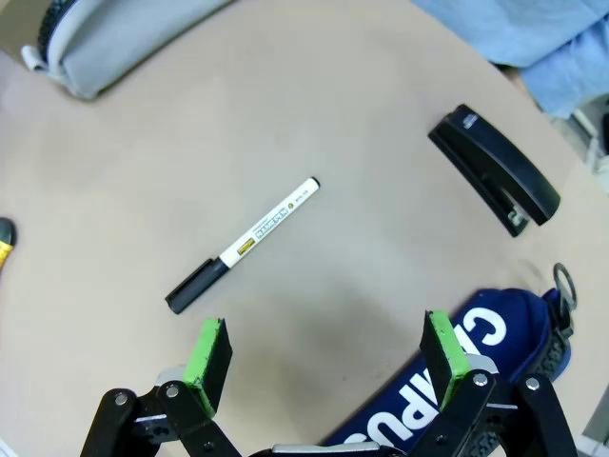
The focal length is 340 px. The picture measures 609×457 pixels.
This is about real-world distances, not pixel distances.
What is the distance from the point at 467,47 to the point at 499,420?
338 mm

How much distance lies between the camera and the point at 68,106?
0.768ft

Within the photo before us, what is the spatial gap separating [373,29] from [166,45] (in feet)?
0.60

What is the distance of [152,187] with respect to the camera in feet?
0.78

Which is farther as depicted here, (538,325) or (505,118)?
(505,118)

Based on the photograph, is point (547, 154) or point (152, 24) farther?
point (547, 154)

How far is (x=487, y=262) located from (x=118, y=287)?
0.29 meters

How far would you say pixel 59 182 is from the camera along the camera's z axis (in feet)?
0.75

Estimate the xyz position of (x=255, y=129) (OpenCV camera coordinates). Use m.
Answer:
(-0.037, -0.079, 0.251)

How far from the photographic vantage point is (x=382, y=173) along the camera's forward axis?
0.850 feet

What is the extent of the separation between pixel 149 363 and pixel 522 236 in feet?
1.07

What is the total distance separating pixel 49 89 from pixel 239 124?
0.19 metres

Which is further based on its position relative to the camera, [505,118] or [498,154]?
[505,118]

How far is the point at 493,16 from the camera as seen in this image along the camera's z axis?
29.4 centimetres

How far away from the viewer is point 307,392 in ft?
0.78

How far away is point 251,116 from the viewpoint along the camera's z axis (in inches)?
9.91

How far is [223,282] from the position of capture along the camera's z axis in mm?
237

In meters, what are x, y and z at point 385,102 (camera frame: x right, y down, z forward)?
(0.067, -0.110, 0.266)

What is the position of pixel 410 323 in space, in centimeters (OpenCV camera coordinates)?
(8.0, 6.7, 25.0)

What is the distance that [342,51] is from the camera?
0.27 metres

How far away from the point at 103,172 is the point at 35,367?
0.576ft
